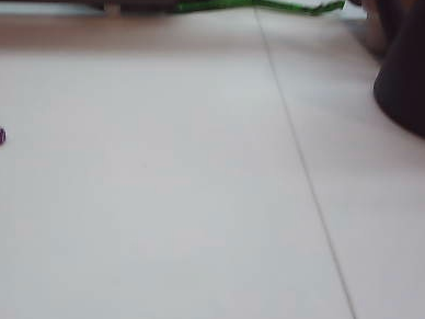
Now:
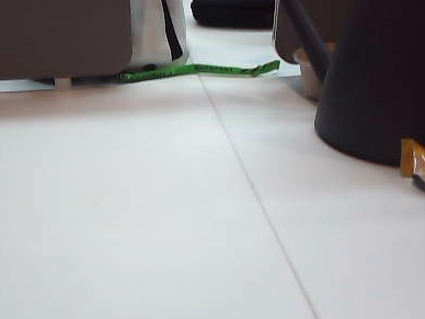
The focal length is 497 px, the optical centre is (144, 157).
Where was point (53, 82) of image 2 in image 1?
[102, 8]
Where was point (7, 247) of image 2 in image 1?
[60, 205]
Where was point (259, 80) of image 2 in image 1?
[319, 22]
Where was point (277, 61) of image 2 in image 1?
[342, 1]
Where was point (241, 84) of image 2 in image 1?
[300, 26]
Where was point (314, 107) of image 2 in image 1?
[376, 65]
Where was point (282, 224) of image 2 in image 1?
[328, 206]
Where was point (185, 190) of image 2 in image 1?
[234, 156]
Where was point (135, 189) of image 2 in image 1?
[183, 150]
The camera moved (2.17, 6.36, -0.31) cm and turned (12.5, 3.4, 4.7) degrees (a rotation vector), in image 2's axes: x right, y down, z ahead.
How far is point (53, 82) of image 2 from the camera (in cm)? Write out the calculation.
In image 1: (102, 8)
Lens distortion: small
With the camera's turn undone = (102, 8) rotated by (-12.5, -3.4, -4.7) degrees = (67, 125)
Disparity in y = 125 − 82 = 43 px
Pixels from centre = 125 − 157 = -32 px
Depth = (focal length × move down − pixels from centre × move ahead) ÷ disparity = (497 × 6.36 − (-32) × (-0.31)) ÷ 43 = (3160.92 − 9.92) ÷ 43 = 3151 ÷ 43 = 73.3 cm
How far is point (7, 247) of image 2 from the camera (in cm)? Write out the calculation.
In image 1: (60, 205)
Lens distortion: small
With the camera's turn undone = (60, 205) rotated by (-12.5, -3.4, -4.7) degrees = (33, 328)
Disparity in y = 328 − 247 = 81 px
Pixels from centre = 328 − 157 = 171 px
Depth = (focal length × move down − pixels from centre × move ahead) ÷ disparity = (497 × 6.36 − 171 × (-0.31)) ÷ 81 = (3160.92 − (-53.01)) ÷ 81 = 3213.93 ÷ 81 = 39.7 cm
